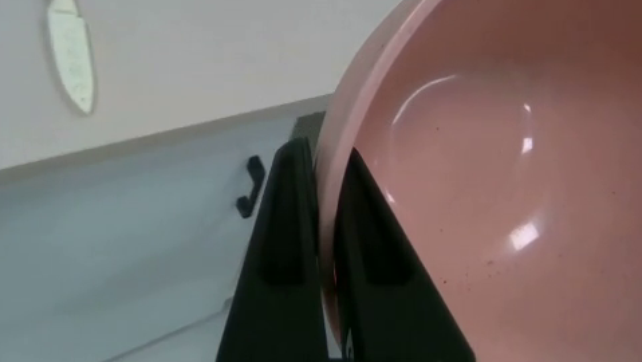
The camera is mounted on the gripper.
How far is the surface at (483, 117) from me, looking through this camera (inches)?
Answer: Approximately 6.4 inches.
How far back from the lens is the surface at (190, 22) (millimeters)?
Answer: It's about 393 millimeters away.
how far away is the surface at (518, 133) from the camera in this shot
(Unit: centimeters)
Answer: I'd say 16.6 centimeters.
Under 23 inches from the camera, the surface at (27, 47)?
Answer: yes
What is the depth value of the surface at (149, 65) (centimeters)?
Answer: Somewhere near 34.3 centimeters.
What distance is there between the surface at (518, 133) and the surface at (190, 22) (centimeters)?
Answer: Approximately 32.4 centimeters.
